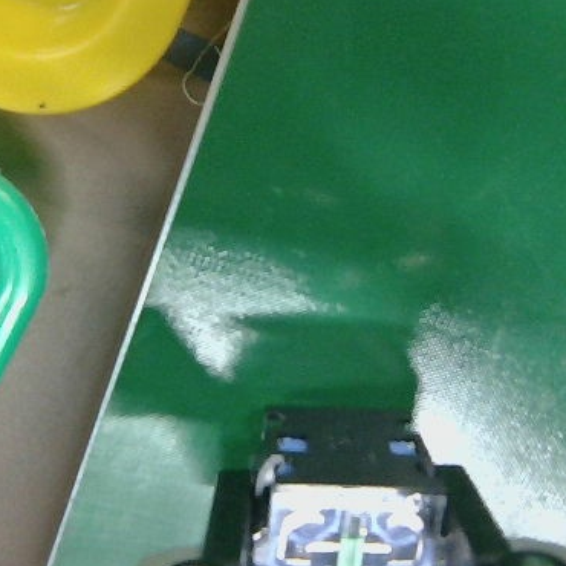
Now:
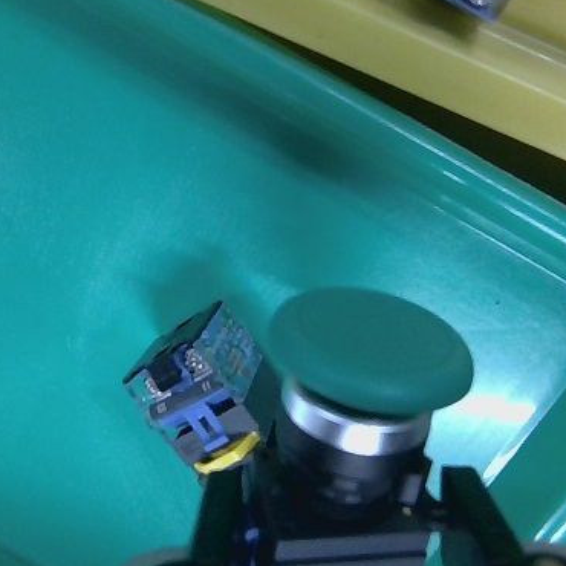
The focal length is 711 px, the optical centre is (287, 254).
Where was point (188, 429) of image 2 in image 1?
out of view
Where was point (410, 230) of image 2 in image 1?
out of view
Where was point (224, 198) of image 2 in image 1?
out of view
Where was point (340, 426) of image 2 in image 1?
out of view
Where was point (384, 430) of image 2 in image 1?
out of view
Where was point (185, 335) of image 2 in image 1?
out of view
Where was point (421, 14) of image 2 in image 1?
out of view
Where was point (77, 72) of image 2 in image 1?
out of view
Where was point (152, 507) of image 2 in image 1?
out of view
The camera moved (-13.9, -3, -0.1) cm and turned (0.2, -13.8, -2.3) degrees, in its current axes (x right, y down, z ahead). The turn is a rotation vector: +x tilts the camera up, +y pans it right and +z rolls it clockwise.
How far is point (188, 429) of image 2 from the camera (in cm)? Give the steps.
Match in image 1: out of view, so can't triangulate
Depth by eye ≈ 22.0 cm
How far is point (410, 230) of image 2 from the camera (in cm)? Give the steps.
Match in image 1: out of view, so can't triangulate
Depth by eye ≈ 22.8 cm
